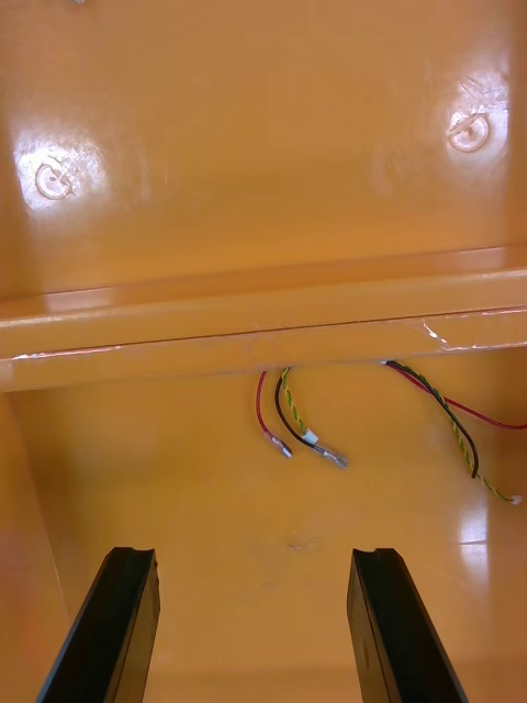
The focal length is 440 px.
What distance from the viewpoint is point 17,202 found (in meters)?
0.222

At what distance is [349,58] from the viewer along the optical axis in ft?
0.659

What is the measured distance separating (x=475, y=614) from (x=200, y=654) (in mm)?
181

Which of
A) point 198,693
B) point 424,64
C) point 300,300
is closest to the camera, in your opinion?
point 300,300

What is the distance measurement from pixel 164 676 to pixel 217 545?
0.373 feet

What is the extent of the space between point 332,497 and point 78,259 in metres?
0.195

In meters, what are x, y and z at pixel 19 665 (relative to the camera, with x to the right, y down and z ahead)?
(-0.132, 0.176, 0.240)

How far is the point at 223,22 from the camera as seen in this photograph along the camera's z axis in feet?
0.652

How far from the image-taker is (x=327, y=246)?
0.728ft

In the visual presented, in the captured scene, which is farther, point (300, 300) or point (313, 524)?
point (313, 524)

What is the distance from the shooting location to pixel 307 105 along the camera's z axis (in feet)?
0.677

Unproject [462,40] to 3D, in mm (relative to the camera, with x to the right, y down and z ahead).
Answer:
(96, -144, 198)

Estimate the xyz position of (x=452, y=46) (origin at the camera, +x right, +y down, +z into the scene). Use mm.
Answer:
(92, -141, 198)

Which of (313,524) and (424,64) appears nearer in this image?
(424,64)

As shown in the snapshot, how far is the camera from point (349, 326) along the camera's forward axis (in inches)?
6.54

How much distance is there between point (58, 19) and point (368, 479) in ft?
0.932

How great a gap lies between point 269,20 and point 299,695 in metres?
0.401

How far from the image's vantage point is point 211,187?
0.711 feet

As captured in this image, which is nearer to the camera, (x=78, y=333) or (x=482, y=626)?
(x=78, y=333)

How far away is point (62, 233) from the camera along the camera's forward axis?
22.5 centimetres

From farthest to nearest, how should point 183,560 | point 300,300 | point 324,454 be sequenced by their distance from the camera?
point 183,560, point 324,454, point 300,300

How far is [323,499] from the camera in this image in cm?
25.6

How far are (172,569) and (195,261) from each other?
19.1 cm
